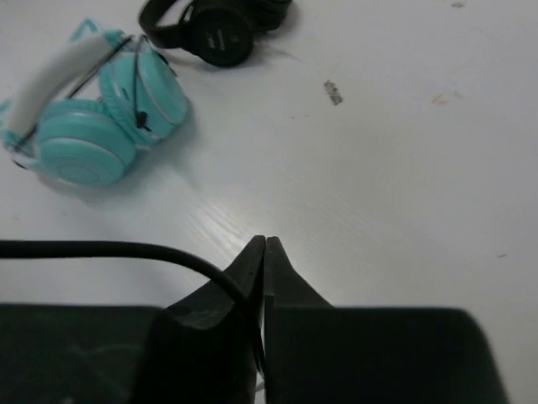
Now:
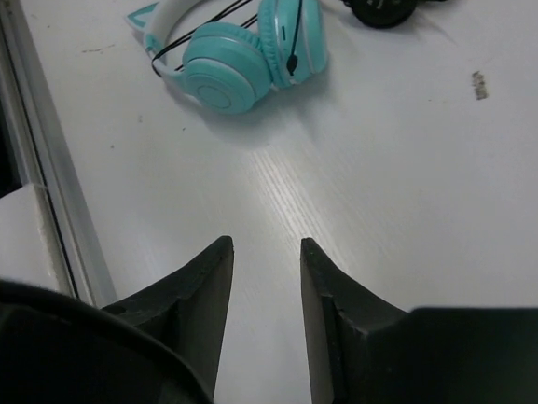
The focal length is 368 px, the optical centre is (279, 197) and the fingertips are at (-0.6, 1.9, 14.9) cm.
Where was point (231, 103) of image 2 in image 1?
[98, 174]
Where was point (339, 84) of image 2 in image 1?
[207, 127]
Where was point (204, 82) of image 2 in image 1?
[62, 162]
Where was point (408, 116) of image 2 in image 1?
[276, 137]
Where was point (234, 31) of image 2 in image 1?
[75, 104]
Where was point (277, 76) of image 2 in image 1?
[136, 136]
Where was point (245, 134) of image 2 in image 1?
[126, 202]
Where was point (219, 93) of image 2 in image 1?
[81, 169]
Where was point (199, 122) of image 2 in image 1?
[79, 203]
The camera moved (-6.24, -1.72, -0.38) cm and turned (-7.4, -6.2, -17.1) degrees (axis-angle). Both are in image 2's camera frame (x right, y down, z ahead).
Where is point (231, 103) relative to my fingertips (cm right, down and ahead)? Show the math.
In image 1: (98, 174)
Lens distortion: small
Without the rotation = (98, 174) rotated by (7.4, 6.2, 17.1) degrees = (162, 83)
Disparity in x = 162 - 231 = -69 px
Pixels from centre = 162 - 279 = -117 px
Depth = (focal length * move right - pixels from centre * move ahead) / disparity = (368 * (-6.24) - (-117) * (-0.38)) / (-69) = (-2296.32 - 44.46) / (-69) = -2340.78 / (-69) = 33.9 cm
Right of the camera = (x - centre x) * depth / focal length = (231 - 279) * 33.9 / 368 = -4.4 cm
Down from the camera = (y - centre y) * depth / focal length = (103 - 197) * 33.9 / 368 = -8.7 cm
Offset = (right, down, depth) - fingertips = (-4.4, -8.7, 33.9) - (-0.6, 1.9, 14.9) = (-3.8, -10.6, 19.0) cm
If I closed now, would that point be between the fingertips? no
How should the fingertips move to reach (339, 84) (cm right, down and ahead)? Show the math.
In image 1: (207, 127)
Lens distortion: small
Without the rotation = (207, 127) rotated by (7.4, 6.2, 17.1) degrees = (277, 65)
Disparity in x = 277 - 339 = -62 px
Pixels from centre = 277 - 279 = -2 px
Depth = (focal length * move right - pixels from centre * move ahead) / disparity = (368 * (-6.24) - (-2) * (-0.38)) / (-62) = (-2296.32 - 0.76) / (-62) = -2297.08 / (-62) = 37.0 cm
Right of the camera = (x - centre x) * depth / focal length = (339 - 279) * 37.0 / 368 = 6.0 cm
Down from the camera = (y - centre y) * depth / focal length = (84 - 197) * 37.0 / 368 = -11.4 cm
Offset = (right, down, depth) - fingertips = (6.0, -11.4, 37.0) - (-0.6, 1.9, 14.9) = (6.6, -13.3, 22.1) cm
If I closed now, would that point be between the fingertips? no
